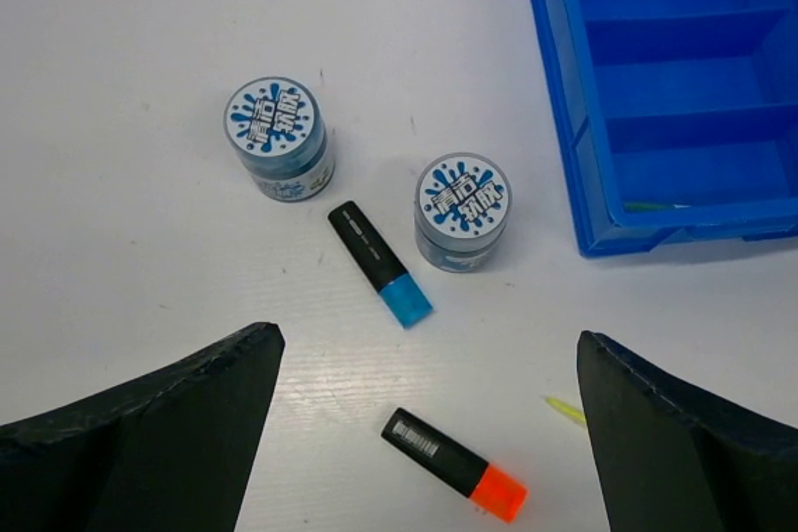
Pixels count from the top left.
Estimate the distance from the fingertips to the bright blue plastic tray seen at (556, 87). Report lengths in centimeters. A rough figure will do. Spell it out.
thirty-five centimetres

